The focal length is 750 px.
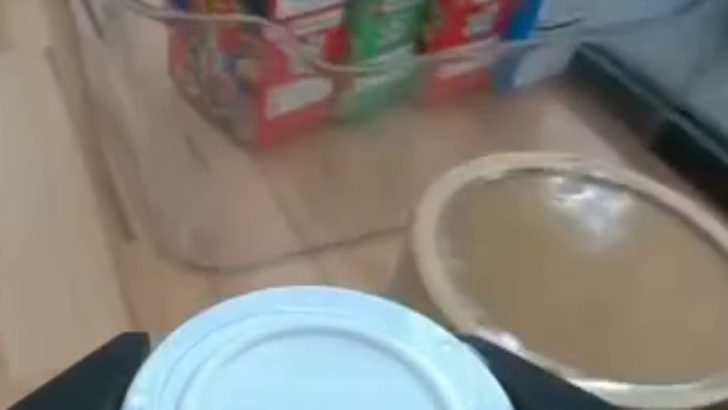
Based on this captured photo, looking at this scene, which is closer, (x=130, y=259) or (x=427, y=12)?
(x=130, y=259)

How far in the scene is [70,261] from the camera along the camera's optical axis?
261mm

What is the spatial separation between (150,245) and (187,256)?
1.6cm

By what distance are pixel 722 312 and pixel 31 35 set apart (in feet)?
1.16

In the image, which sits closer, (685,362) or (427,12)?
(685,362)

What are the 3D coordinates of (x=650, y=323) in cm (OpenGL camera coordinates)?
(4.3, -1.8, -12.3)

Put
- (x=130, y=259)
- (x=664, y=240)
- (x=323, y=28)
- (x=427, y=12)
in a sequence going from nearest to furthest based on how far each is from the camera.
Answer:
(x=664, y=240)
(x=130, y=259)
(x=323, y=28)
(x=427, y=12)

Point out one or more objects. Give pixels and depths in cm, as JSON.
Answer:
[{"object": "tan-lidded jar", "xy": [590, 291], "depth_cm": 12.7}]

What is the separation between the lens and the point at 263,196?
0.864 feet

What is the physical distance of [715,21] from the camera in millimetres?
317

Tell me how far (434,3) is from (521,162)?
0.656 feet

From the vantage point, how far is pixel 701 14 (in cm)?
31.3

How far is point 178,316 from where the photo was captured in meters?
0.25

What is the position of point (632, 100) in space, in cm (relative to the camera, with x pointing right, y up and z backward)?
(12.0, 4.7, -36.7)

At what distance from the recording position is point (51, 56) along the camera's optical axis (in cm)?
36.0

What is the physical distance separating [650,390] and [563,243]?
32 mm

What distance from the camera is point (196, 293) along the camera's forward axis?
0.26 meters

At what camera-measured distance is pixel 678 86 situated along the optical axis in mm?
352
